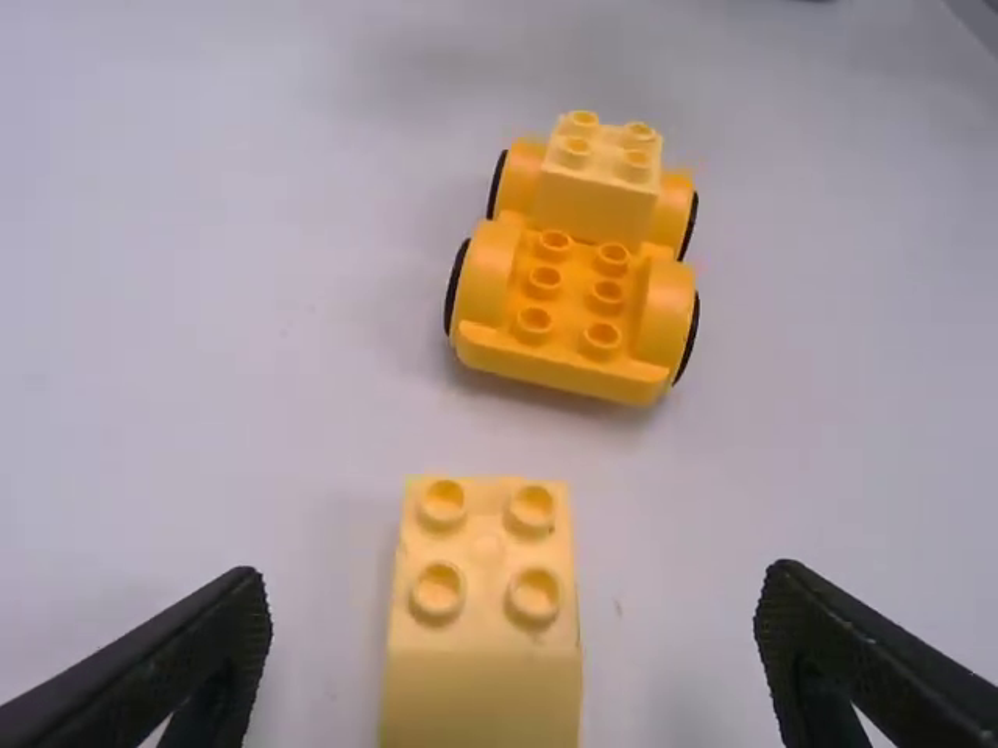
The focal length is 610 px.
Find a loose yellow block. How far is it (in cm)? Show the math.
Location: (481, 625)
Endpoints: (389, 611), (577, 611)
Apparent span = 577 - 389 = 188 px
Physical span ~ 3.2 cm
Depth = focal length * physical span / apparent span = 610 * 3.2 / 188 = 10.4 cm
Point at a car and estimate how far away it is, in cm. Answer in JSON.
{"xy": [569, 320], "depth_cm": 15.1}
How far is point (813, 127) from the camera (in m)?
0.292
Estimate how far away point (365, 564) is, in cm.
12.6
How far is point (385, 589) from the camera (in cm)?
12.3
